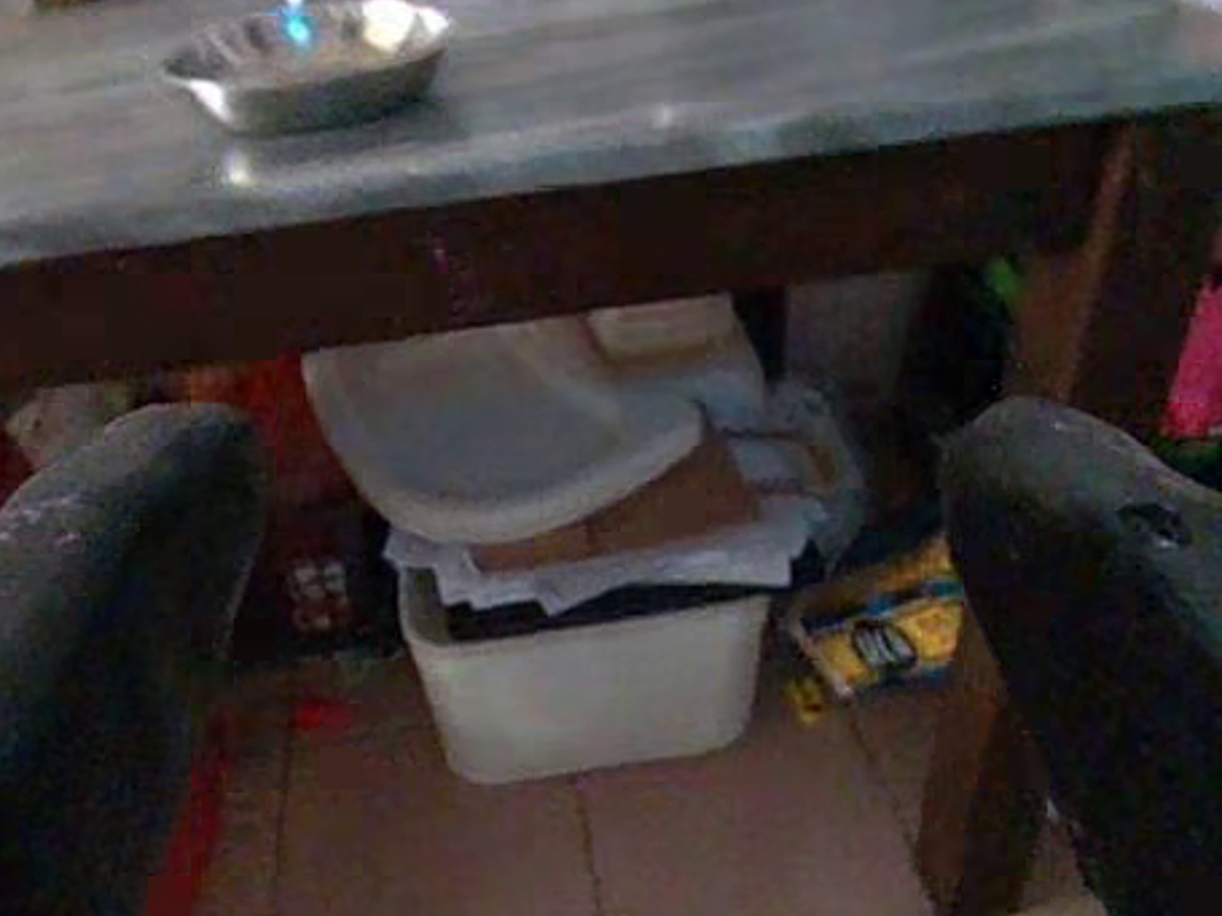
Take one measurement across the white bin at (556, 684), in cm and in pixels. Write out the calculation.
Physical size ≈ 30.7 cm
Opposite edges: (419, 675), (753, 699)
Size in the image = √((753 - 419)² + (699 - 675)²) = 335 px
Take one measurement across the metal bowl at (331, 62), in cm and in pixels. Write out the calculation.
Physical size ≈ 11.0 cm
Opposite edges: (180, 85), (443, 46)
Size in the image = √((443 - 180)² + (85 - 46)²) = 266 px
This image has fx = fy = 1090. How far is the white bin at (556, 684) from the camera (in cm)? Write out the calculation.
Distance from the camera = focal length × physical size / size in the image = 1090 × 30.7 / 335 = 99.9 cm
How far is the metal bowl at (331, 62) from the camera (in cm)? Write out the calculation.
Distance from the camera = focal length × physical size / size in the image = 1090 × 11.0 / 266 = 45.1 cm
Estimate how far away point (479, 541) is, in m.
0.904
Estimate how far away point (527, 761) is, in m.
1.002
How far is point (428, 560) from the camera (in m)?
0.927
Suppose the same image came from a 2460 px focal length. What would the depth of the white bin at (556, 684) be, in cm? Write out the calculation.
Distance from the camera = focal length × physical size / size in the image = 2460 × 30.7 / 335 = 225.4 cm
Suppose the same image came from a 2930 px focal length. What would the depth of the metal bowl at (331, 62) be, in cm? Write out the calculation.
Distance from the camera = focal length × physical size / size in the image = 2930 × 11.0 / 266 = 121.2 cm
